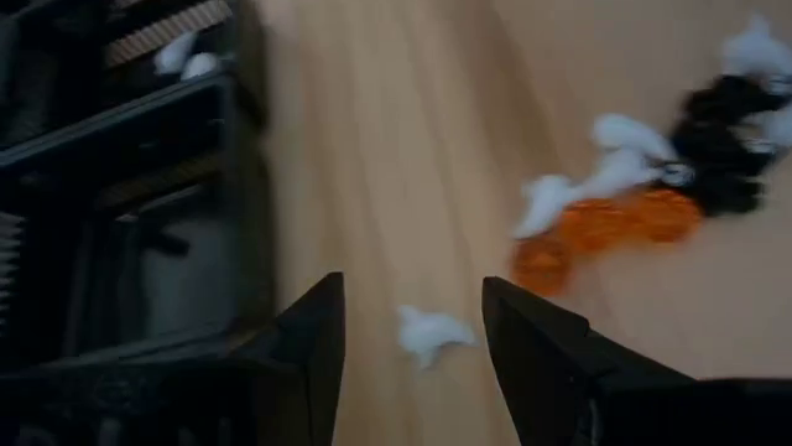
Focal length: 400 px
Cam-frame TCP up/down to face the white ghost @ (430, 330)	down
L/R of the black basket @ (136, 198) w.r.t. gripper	left
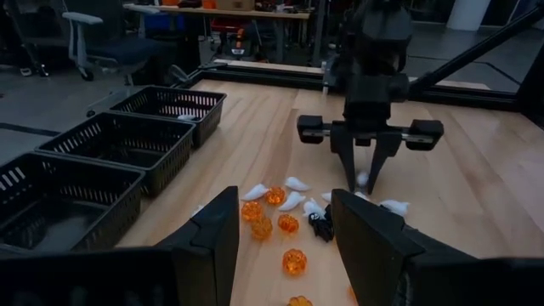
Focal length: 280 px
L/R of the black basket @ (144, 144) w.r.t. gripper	left
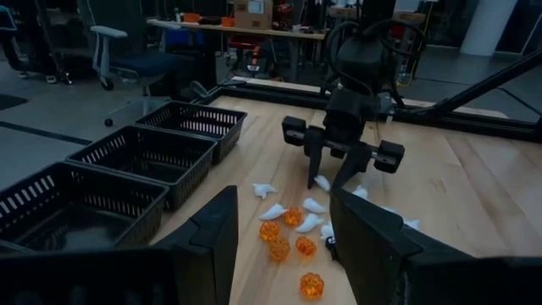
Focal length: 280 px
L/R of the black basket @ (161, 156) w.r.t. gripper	left
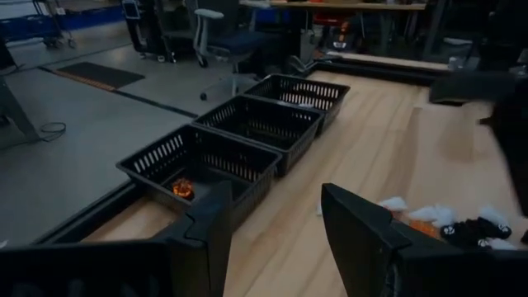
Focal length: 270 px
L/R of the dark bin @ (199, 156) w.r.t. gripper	left
